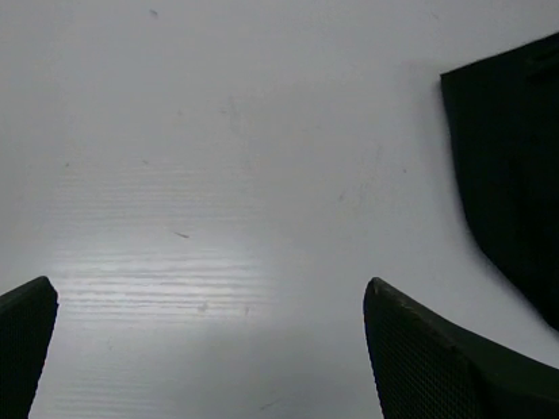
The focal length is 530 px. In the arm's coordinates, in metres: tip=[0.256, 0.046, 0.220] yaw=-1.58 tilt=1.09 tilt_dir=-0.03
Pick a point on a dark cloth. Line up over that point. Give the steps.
Dark cloth: pixel (554, 119)
Spot straight below the gripper: (210, 316)
Error right in the image ≈ 0.248 m
Error up in the image ≈ 0.142 m
Image right, in the arm's axes = (cos(yaw), sin(yaw)) = (cos(-1.58), sin(-1.58)) = (-0.009, -1.000)
Image up, in the arm's axes = (-sin(yaw), cos(yaw)) = (1.000, -0.009)
Move = error right * image right + error up * image up = 0.248 * (-0.009, -1.000) + 0.142 * (1.000, -0.009) = (0.140, -0.249) m
Goal = tip + move = (0.256, 0.046) + (0.140, -0.249) = (0.396, -0.203) m
Length of the move = sqrt(0.140^2 + (-0.249)^2) = 0.286 m
Lined up to begin with (within 0.02 m)? 0.286 >= 0.02, so no
